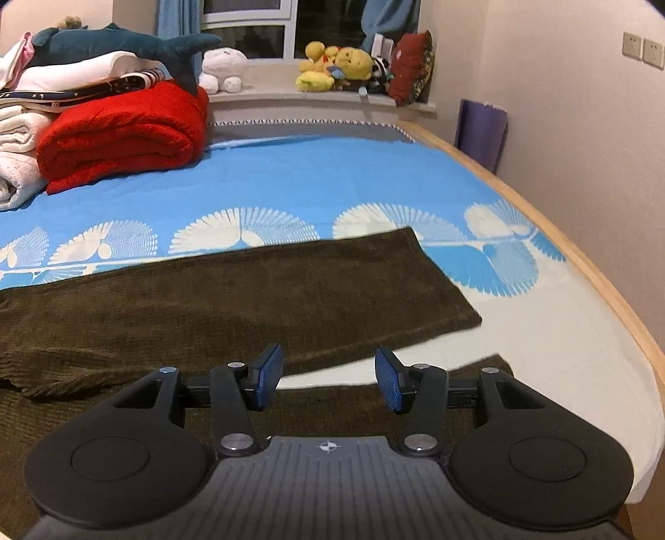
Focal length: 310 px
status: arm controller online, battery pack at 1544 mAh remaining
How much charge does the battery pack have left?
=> The battery pack has 1544 mAh remaining.
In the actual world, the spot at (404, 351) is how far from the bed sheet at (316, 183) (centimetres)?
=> 50.1 cm
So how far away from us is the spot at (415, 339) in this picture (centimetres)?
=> 37.8 cm
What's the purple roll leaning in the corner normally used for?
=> It looks like a rolled-up exercise mat, normally used for yoga or floor workouts.
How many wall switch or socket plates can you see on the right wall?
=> There are two plates side by side.
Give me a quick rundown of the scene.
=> The camera looks across a bed with a blue and white patterned sheet, with a dark brown ribbed garment, likely trousers, laid out on it. Folded bedding is stacked at the far left, and soft toys and a red cushion sit on the sill by the window. The black gripper is in the foreground.
